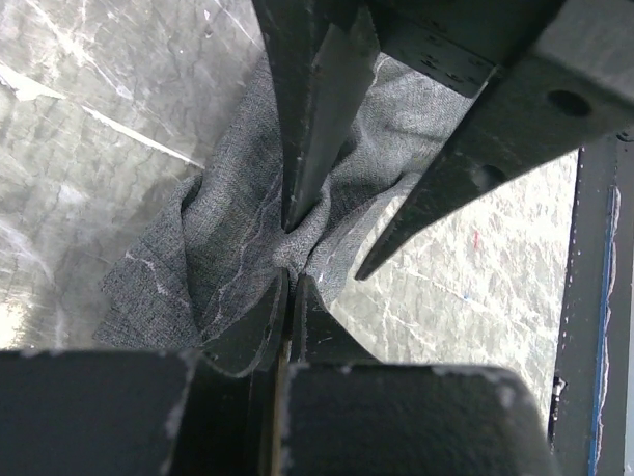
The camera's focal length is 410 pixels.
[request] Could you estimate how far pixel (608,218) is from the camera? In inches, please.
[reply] Around 17in.
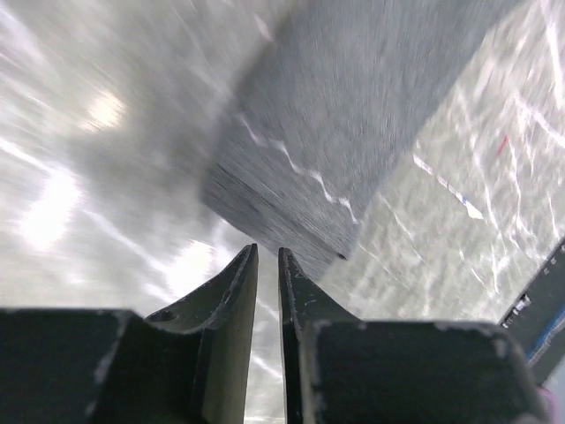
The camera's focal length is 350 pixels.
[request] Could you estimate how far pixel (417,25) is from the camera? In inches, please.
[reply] Around 8in.
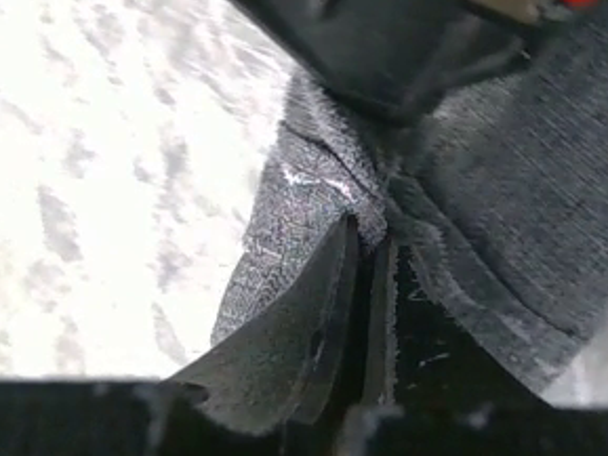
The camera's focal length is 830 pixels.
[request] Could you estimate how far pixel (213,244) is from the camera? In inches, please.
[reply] Around 8in.
